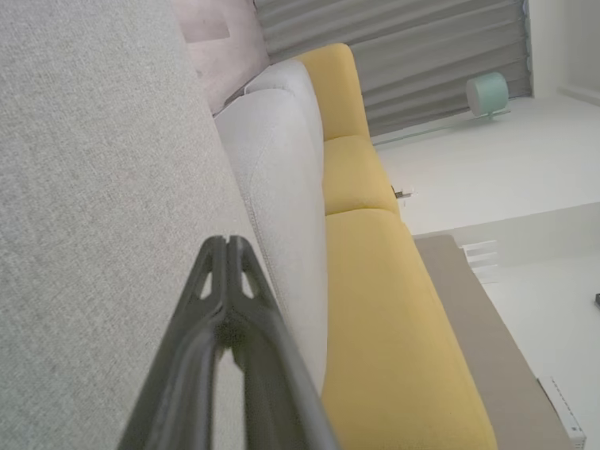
In this picture, how far from the camera is the spot at pixel column 425, row 6 (mm)? Return JSON. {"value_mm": 3365}
In this picture, how far from the camera is the spot at pixel column 84, row 323 (mm)? Return JSON. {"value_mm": 158}
In this picture, how far from the camera is the spot at pixel column 199, row 156 (mm)? Return JSON. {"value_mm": 332}
In this picture, how far from the camera is the spot at pixel column 267, row 11 (mm)? Return JSON. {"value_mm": 3369}
In this picture, how far from the camera is the spot at pixel column 279, row 338 (mm)? Return JSON. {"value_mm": 71}
In this picture, how far from the camera is the spot at pixel column 571, row 168 (mm)? Return JSON. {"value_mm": 2317}
